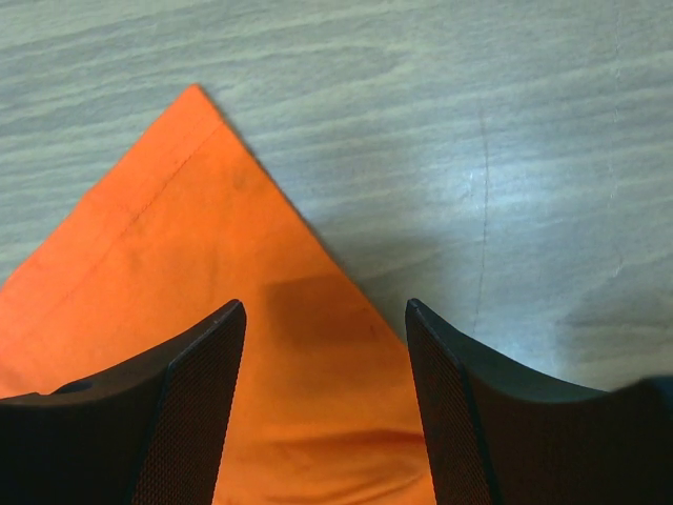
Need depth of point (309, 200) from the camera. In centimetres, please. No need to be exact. 16 cm
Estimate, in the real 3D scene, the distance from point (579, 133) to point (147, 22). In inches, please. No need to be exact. 7 in
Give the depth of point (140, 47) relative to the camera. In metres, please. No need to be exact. 0.16 m
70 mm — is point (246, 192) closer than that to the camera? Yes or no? no
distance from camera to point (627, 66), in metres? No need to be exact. 0.14 m
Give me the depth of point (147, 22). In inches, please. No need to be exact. 6 in
